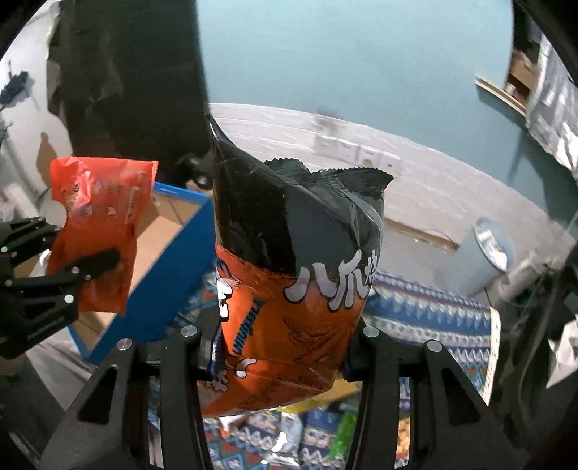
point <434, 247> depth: 33.3 inches
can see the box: yes
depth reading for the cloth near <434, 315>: 12.3 inches
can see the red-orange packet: yes
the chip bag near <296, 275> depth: 2.7 inches
